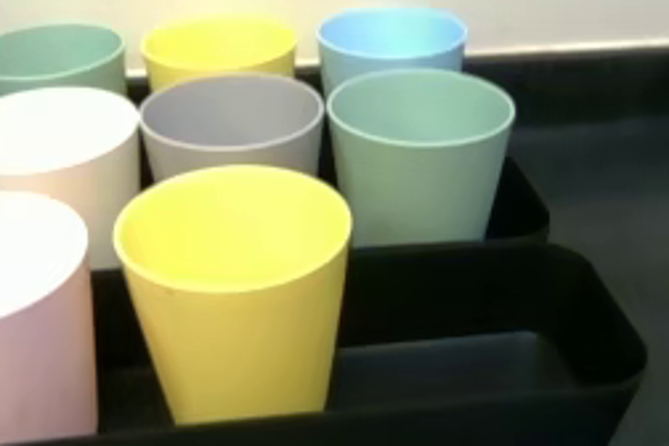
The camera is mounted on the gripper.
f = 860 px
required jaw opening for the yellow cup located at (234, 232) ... 64 mm
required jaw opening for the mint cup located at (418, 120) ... 65 mm
